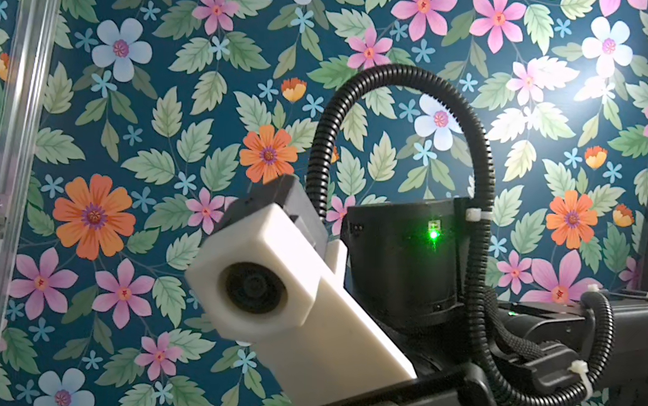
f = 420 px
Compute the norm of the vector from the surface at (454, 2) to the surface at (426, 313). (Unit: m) About 0.623 metres.
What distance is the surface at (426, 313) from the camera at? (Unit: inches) About 7.8 inches.
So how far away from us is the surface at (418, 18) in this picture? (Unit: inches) About 27.3 inches.
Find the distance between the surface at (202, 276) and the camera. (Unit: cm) About 12.0 centimetres.
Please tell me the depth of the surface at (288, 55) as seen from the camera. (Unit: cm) About 67.4 centimetres.
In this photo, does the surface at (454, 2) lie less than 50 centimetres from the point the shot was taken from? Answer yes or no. No.
